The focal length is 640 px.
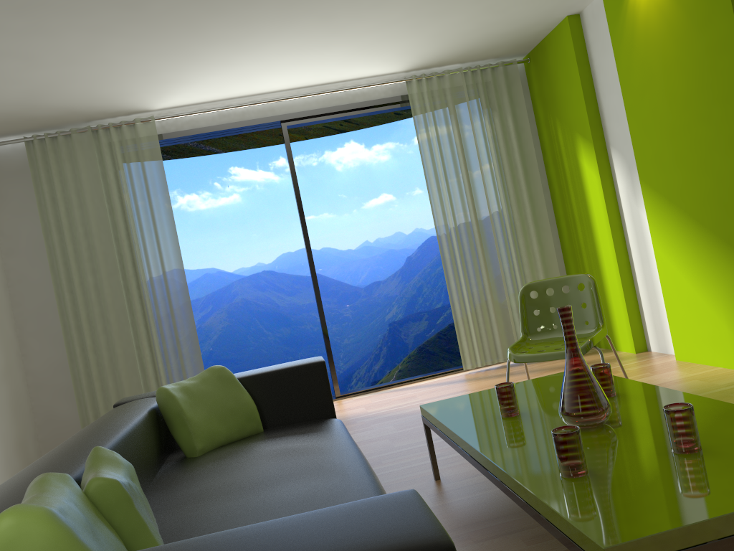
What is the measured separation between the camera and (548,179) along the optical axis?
571cm

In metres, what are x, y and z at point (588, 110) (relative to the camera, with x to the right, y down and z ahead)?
(1.69, -1.26, 4.86)

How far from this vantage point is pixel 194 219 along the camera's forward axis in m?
11.2

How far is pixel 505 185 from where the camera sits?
18.3ft

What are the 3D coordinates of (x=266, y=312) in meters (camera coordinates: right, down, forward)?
(-1.81, 0.66, 11.43)

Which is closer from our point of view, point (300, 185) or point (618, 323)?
point (618, 323)

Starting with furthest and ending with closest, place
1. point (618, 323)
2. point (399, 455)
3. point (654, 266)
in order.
point (618, 323) > point (654, 266) > point (399, 455)

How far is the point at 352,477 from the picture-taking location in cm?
202

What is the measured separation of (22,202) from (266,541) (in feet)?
16.7

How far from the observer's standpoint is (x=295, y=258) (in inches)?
456

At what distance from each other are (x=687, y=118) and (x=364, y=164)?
8250mm

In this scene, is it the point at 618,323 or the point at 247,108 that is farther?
the point at 247,108

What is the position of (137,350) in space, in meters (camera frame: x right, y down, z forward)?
(-1.85, 0.60, 5.11)

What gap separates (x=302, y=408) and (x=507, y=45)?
369 centimetres

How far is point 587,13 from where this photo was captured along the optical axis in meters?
4.77

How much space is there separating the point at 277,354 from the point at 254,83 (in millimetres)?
7132

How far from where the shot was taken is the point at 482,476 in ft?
9.29

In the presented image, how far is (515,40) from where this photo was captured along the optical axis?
520cm

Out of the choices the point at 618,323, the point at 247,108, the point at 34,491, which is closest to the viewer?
the point at 34,491

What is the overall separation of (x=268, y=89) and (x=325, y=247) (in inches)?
258

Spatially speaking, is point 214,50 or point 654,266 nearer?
point 214,50

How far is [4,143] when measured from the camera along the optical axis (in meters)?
4.99

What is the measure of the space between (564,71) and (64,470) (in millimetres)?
4647
